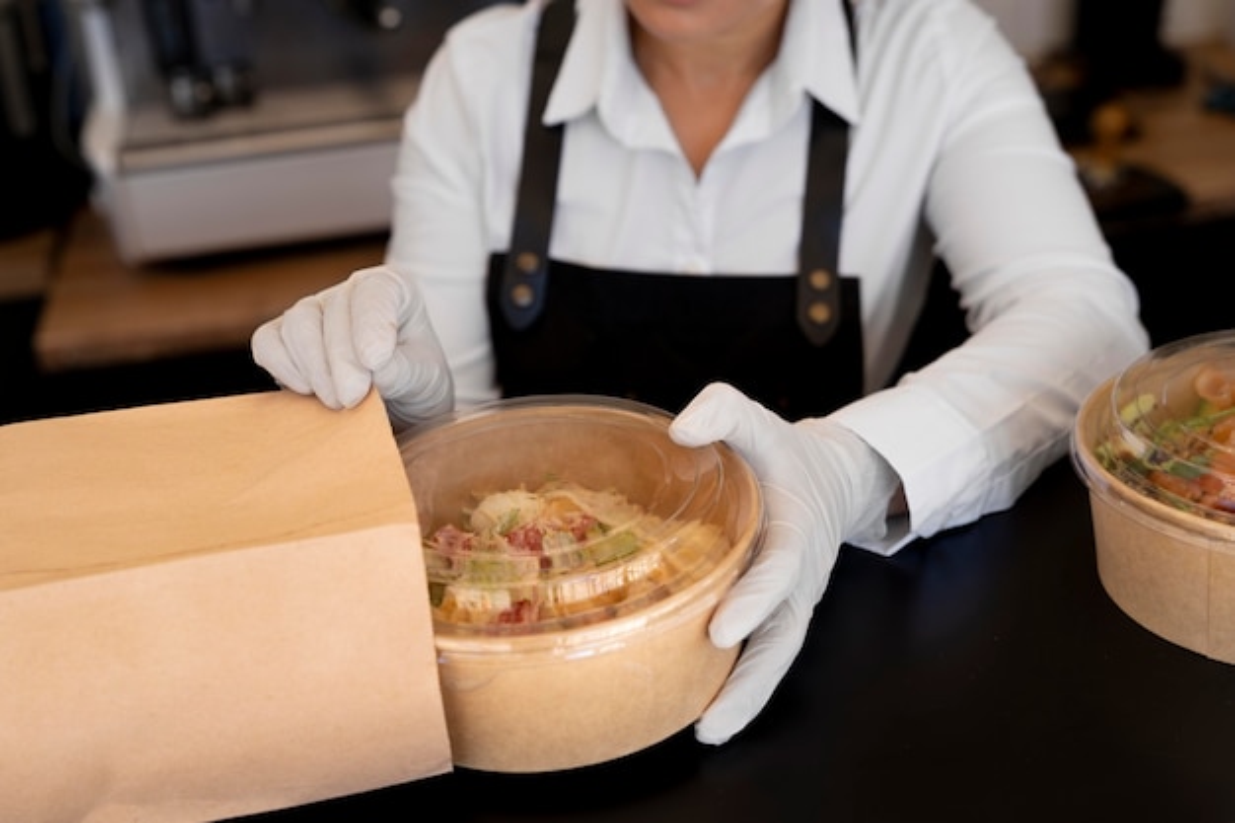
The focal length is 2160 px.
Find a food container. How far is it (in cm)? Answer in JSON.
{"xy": [575, 583], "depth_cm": 85.2}
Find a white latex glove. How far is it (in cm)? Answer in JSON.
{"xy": [796, 537], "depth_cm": 90.2}
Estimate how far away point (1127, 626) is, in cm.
92.8
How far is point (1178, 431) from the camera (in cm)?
92.9
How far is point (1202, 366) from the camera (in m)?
0.96
